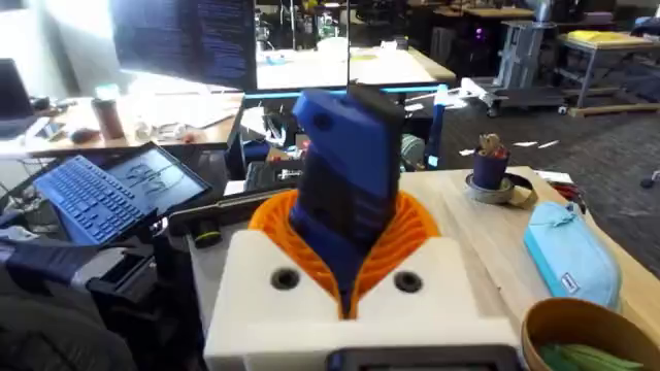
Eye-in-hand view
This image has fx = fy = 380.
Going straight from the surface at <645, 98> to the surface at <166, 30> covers 4.76 m.
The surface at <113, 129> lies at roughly 1.48 m from the camera.
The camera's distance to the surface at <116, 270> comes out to 0.38 m.
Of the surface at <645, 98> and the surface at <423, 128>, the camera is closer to the surface at <423, 128>.
